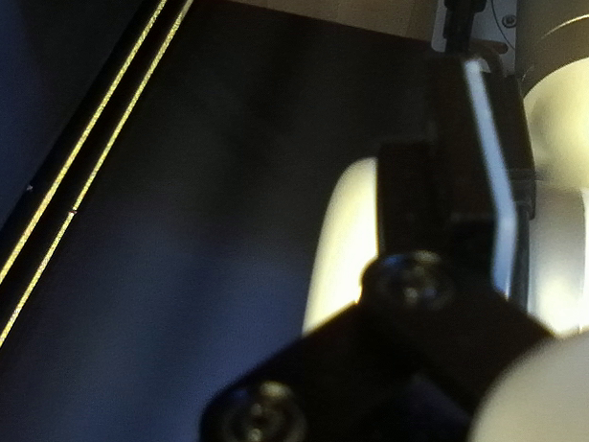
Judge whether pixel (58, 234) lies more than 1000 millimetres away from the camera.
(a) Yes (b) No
(b)
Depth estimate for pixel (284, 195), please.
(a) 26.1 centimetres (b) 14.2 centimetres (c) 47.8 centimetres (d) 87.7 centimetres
(d)
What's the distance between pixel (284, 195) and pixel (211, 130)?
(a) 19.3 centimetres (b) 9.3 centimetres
(b)
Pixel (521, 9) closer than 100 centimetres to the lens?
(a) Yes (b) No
(a)
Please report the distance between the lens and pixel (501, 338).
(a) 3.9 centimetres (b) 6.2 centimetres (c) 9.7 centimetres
(c)
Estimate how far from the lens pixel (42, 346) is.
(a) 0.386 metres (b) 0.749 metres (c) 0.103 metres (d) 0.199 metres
(b)
